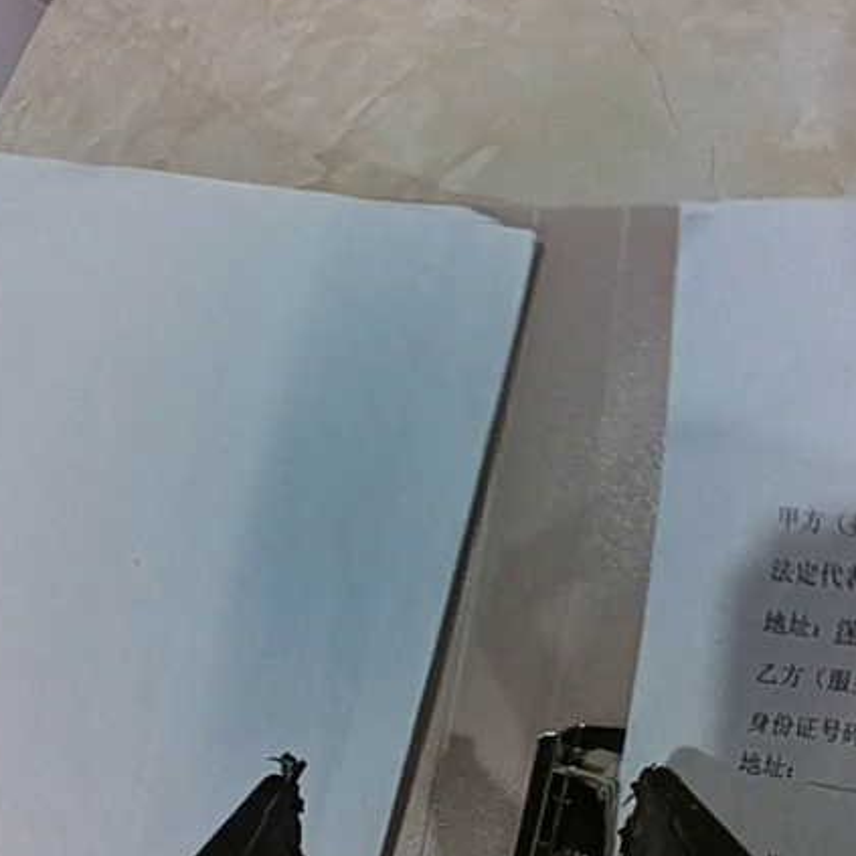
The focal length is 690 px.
fingers-to-folder seen at (585, 436) vertical offset, gripper frame (inches) = 1.3 up
L/R of the metal clip seen at (567, 838) w.r.t. gripper = right
sideways move to the folder seen at (585, 436) (inches) = 0.9 right
fingers to the metal clip seen at (567, 838) forward along the gripper's pointing direction (inches) = 0.5
forward distance from fingertips along the tool axis to the folder seen at (585, 436) (inches) = 2.4
